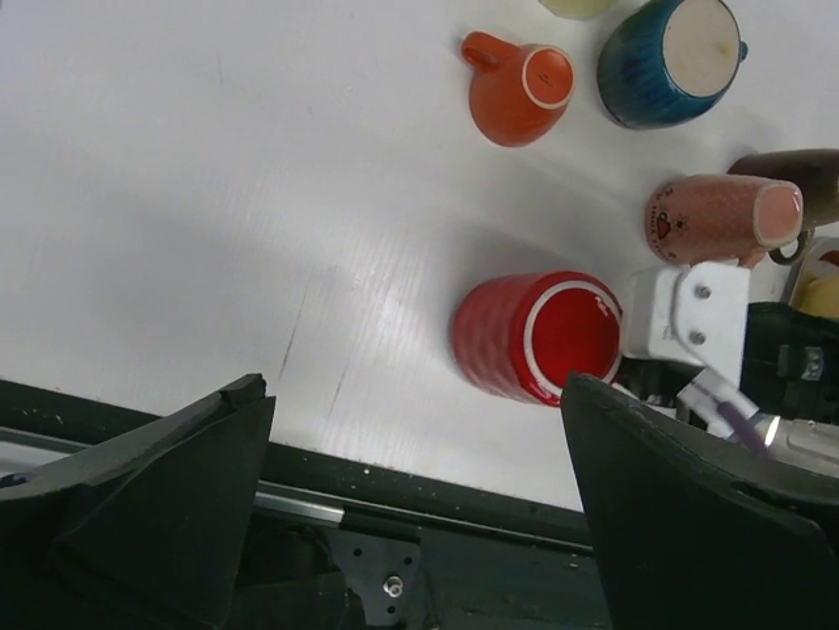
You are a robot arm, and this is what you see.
After a horizontal mirror of the image, is the orange mug at x=522, y=84 found to the right or left of the brown mug at x=810, y=169?
A: right
B: left
Answer: A: right
Which way, leftward or rightward in the camera's view, must the orange mug at x=522, y=84 be slid to knock into the brown mug at x=810, y=169?
A: rightward
B: leftward
Answer: A: rightward
If you push the red mug at x=531, y=328 sideways from its right side, as seen from the camera, does it move away from the gripper or toward the gripper?
A: toward the gripper
B: away from the gripper
Answer: A: toward the gripper
Treating the picture as a map oriented with south at the top, which is further south: the orange mug at x=522, y=84 or the red mug at x=531, y=328?
A: the red mug
B: the orange mug
Answer: B: the orange mug
